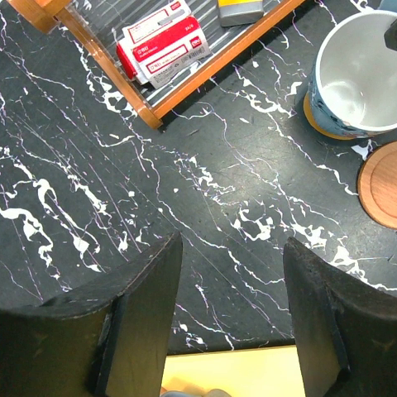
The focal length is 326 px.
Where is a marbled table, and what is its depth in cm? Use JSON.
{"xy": [224, 190], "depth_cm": 34.1}
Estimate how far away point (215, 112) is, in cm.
34.0
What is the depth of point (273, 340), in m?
0.339
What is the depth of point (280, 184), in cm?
33.6
